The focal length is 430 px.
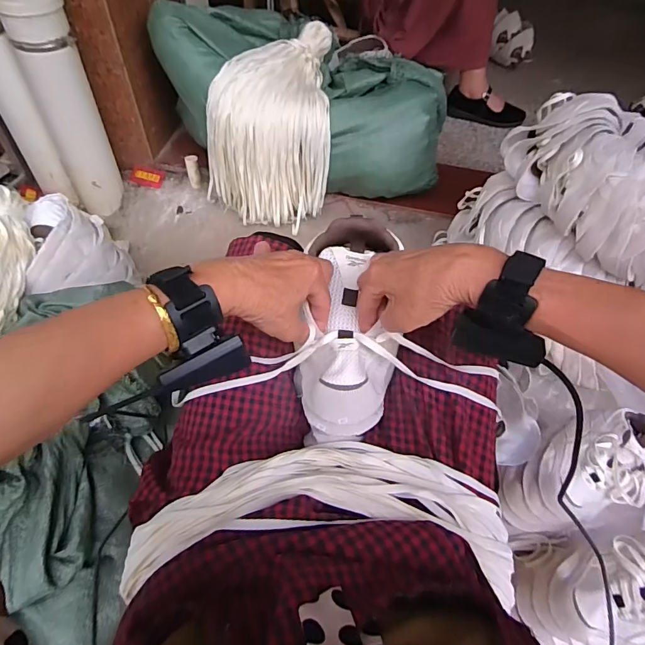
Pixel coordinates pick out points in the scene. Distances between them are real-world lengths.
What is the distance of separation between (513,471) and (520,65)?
1.407m

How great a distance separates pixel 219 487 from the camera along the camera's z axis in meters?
0.399

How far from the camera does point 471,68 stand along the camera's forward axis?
1220mm

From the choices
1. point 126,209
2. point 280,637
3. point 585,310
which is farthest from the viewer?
point 126,209

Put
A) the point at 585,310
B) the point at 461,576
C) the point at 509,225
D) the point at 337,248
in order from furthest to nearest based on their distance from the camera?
1. the point at 509,225
2. the point at 337,248
3. the point at 461,576
4. the point at 585,310

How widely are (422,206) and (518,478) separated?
2.306 feet

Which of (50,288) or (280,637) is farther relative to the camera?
(50,288)

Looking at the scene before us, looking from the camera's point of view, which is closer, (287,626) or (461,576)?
(287,626)

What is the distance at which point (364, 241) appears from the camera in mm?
460

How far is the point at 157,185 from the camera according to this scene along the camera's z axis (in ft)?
3.653

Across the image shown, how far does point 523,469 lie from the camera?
0.716 meters

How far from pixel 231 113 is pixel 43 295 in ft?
1.654

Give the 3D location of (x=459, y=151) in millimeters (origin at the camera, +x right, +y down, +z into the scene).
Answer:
(388, -482, 1205)

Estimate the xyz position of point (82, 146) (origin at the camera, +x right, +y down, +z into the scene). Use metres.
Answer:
(-0.546, -0.399, 0.969)

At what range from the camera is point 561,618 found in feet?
1.929

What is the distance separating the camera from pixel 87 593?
1.930ft

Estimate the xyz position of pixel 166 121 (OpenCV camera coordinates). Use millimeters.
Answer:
(-409, -528, 1123)

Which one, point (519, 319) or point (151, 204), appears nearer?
point (519, 319)

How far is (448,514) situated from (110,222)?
102.9cm

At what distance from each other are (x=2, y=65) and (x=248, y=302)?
930 millimetres

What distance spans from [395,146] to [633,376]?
791 millimetres

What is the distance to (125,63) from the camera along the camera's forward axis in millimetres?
926

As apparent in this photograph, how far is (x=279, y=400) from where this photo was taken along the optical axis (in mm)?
458
